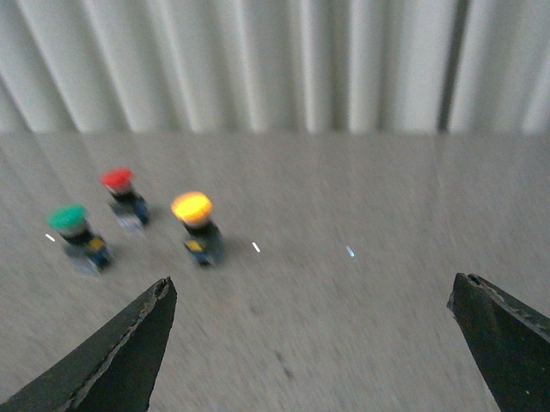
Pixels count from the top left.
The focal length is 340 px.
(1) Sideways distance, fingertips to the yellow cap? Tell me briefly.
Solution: About 9 centimeters to the left, I think.
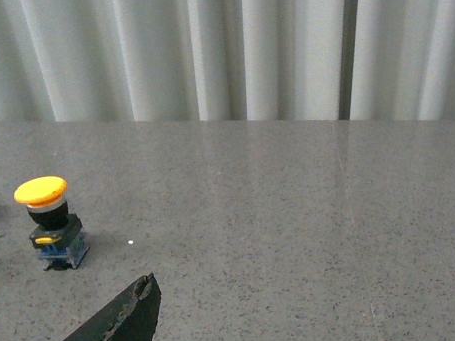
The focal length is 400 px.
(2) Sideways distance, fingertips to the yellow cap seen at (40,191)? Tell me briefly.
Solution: About 20 centimeters to the left, I think.
